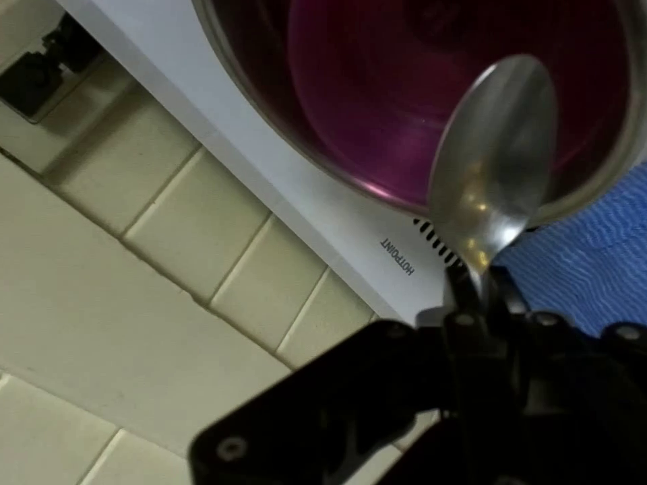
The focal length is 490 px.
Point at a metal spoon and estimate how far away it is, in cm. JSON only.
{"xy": [496, 149], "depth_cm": 14.9}
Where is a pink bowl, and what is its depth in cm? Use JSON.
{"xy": [388, 56], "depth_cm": 20.9}
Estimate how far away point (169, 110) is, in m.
0.33
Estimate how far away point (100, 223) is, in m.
0.34
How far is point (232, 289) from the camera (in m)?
0.41
